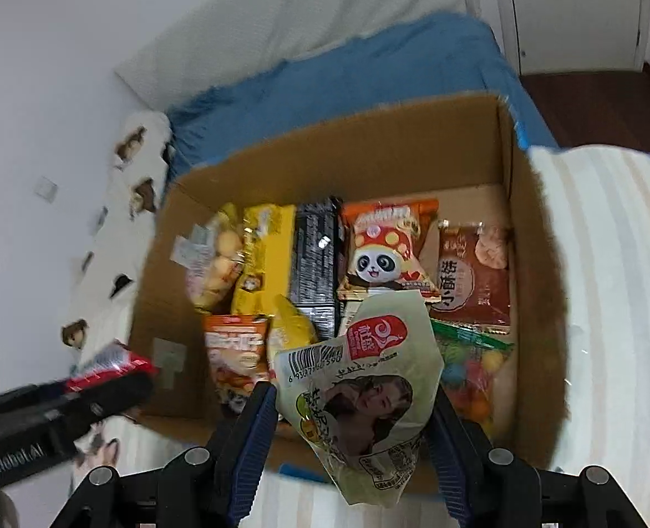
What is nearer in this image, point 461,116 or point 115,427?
point 461,116

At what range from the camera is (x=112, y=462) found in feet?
1.302

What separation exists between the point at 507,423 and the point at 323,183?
1.005ft

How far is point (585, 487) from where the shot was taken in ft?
0.161

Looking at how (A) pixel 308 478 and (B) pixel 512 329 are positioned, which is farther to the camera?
(B) pixel 512 329

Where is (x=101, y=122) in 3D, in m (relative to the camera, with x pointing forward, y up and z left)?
(1.461, 0.809, 1.227)

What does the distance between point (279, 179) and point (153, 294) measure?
0.663 feet

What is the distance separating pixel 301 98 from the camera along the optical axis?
1.340m

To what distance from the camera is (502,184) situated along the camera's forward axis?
0.325 metres

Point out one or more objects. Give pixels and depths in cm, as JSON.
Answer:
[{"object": "pale green snack packet", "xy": [361, 397], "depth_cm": 9.5}]

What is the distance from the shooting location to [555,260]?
0.170m

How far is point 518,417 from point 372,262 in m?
0.191

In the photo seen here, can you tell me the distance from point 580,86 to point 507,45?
0.520 metres

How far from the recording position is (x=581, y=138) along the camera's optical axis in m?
1.308

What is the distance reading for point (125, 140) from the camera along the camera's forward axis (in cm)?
155.2

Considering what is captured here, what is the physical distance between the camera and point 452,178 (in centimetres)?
33.7

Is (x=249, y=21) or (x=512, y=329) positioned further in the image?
(x=249, y=21)

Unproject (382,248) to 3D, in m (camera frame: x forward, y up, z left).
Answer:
(0.309, 0.015, -0.052)
